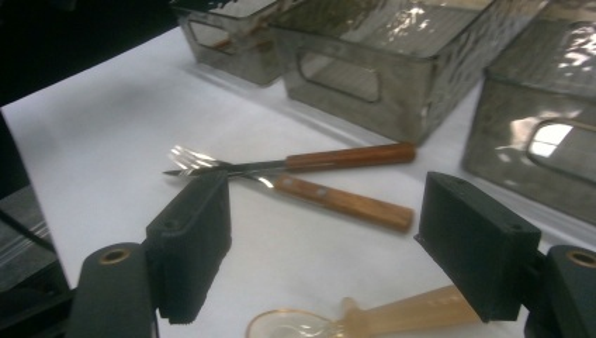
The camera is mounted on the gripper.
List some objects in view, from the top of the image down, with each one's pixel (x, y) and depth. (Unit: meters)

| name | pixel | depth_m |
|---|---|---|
| gray plastic basket | [234, 37] | 0.314 |
| gray plastic basket | [394, 69] | 0.202 |
| gray plastic basket | [532, 135] | 0.164 |
| knife with wooden handle | [402, 152] | 0.225 |
| fork with wooden handle | [395, 217] | 0.190 |

